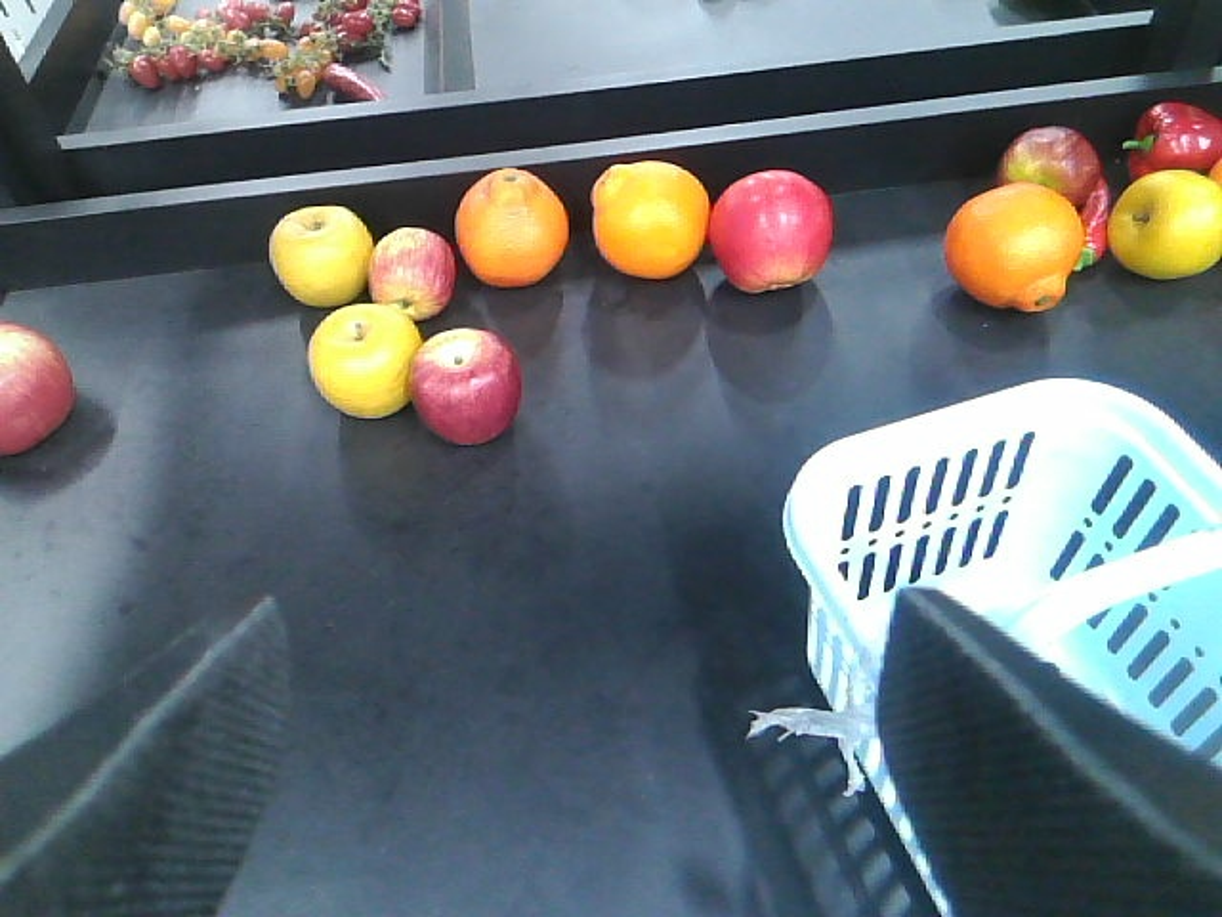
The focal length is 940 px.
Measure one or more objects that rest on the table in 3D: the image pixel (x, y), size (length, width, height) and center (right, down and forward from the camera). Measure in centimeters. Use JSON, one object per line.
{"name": "red apple", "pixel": [466, 384], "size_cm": [7.0, 5.8, 6.6], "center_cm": [-9.7, -4.0, 64.5]}
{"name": "yellow apple", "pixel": [359, 358], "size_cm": [7.4, 6.0, 6.5], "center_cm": [-17.1, -6.0, 66.6]}

